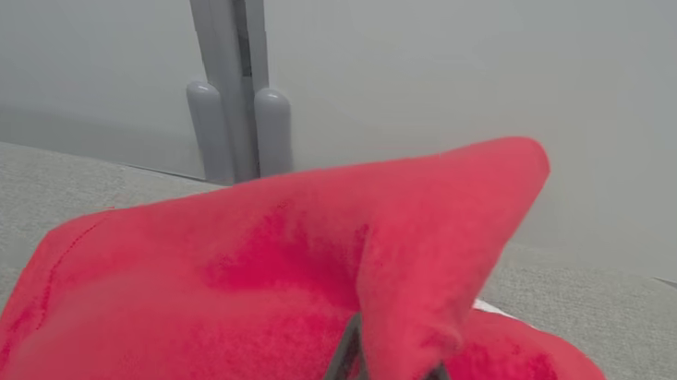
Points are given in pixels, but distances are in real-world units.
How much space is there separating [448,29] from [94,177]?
30.4 centimetres

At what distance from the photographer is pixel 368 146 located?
0.532 m

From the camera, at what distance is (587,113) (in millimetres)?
436

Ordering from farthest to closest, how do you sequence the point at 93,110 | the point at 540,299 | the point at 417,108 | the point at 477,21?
the point at 93,110 > the point at 417,108 > the point at 477,21 > the point at 540,299

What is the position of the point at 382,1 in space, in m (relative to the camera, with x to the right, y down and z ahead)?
(0.039, -0.158, 0.422)

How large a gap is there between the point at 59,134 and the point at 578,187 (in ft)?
2.050

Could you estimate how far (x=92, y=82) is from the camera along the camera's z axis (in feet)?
1.785

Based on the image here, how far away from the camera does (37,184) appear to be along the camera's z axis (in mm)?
289

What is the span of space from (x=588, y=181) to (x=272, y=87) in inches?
13.95

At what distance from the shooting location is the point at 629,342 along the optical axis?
0.752 feet

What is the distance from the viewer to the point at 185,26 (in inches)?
18.61

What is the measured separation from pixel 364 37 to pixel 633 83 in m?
0.245

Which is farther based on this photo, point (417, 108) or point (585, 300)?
point (417, 108)

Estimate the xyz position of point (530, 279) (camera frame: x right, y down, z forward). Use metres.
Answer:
(0.114, 0.052, 0.257)

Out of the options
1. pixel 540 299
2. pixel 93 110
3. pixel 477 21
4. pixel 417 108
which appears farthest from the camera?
pixel 93 110

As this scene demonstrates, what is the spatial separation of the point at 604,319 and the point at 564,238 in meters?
0.338

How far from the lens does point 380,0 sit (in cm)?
42.2

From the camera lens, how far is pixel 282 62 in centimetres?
48.6

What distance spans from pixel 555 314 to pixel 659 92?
0.283m

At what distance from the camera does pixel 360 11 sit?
433mm

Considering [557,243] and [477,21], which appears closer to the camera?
[477,21]

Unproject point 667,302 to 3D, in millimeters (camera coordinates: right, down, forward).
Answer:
(202, 67, 254)
